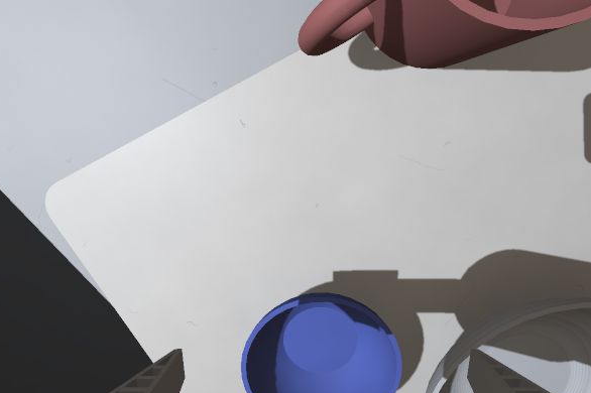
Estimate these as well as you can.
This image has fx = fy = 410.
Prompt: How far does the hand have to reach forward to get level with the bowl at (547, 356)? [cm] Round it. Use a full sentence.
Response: For the fingertips to be even with the bowl at (547, 356), the arm must advance 11 centimetres.

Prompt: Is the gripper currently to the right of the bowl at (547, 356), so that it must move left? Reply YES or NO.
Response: NO.

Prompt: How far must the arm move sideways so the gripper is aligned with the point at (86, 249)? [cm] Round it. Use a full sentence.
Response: Relative to the jaws, the side-to-side position of the point at (86, 249) is 15 centimetres left.

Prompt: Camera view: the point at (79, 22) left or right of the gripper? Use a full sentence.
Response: Relative to my fingers, the point at (79, 22) is on my left.

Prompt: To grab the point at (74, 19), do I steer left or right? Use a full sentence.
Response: In this image, the point at (74, 19) sits on the gripper's left.

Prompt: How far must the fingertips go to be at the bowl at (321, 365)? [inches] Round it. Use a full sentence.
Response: The separation between the fingertips and the bowl at (321, 365) measures 5 inches.

